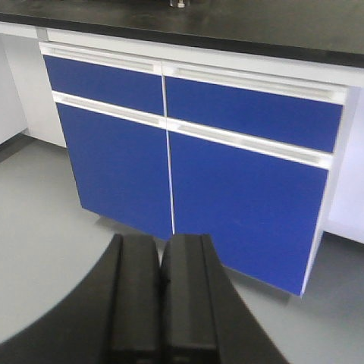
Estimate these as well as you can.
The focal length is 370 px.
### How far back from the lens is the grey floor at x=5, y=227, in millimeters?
1451mm

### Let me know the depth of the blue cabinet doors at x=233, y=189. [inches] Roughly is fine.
37in

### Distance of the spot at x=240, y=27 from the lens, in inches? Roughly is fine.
31in

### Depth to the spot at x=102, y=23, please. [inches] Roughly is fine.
34in

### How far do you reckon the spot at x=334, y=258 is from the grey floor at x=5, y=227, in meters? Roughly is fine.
1.20m

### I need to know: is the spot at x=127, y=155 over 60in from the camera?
no

